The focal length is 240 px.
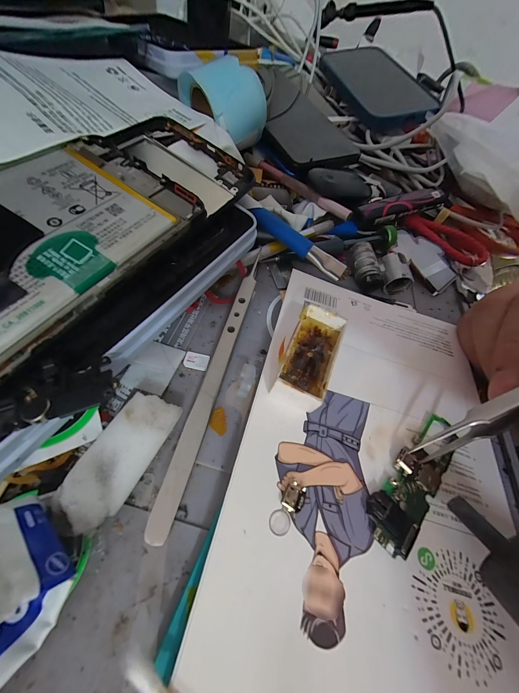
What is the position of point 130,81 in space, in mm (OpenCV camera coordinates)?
(-100, -204, 185)

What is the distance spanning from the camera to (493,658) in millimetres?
75

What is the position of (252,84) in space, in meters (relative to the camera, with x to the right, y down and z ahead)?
(-0.005, -0.201, 0.184)

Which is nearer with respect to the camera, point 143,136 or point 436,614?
point 436,614

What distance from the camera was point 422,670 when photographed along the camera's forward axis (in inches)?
2.80

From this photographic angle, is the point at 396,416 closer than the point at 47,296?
No

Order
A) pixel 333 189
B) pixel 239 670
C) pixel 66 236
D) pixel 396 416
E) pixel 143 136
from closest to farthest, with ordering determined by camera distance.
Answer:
1. pixel 239 670
2. pixel 66 236
3. pixel 396 416
4. pixel 143 136
5. pixel 333 189

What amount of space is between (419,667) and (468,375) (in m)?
0.128

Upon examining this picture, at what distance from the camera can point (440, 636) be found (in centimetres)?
7.5

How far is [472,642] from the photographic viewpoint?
76 millimetres

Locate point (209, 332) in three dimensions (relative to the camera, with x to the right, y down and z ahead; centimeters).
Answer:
(-2.9, -0.8, 13.7)

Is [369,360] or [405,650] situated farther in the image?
[369,360]

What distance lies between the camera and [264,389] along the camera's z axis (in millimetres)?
111

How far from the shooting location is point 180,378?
121 mm

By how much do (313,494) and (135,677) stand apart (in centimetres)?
6.6

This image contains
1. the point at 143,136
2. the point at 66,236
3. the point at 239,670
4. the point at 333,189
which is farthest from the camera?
the point at 333,189

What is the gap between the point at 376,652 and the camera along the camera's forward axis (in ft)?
0.239

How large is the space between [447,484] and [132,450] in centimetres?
12.9

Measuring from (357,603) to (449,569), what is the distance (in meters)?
0.037

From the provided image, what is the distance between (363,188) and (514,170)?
13.7 centimetres

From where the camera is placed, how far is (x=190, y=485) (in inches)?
3.85

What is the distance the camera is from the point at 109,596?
0.077 m
